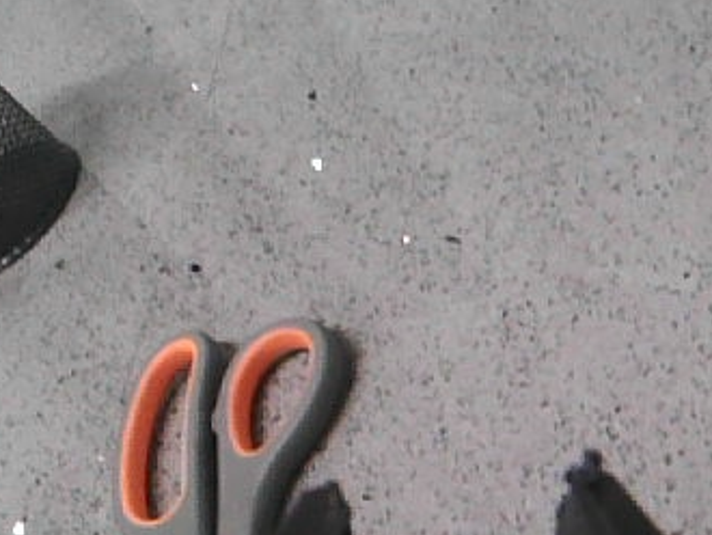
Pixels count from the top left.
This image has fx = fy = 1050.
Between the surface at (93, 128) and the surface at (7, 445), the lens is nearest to the surface at (7, 445).
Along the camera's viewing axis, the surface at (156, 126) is 18.5 in out.
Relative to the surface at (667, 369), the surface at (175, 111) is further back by 8.1 in.
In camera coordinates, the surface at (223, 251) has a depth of 15.5 in.
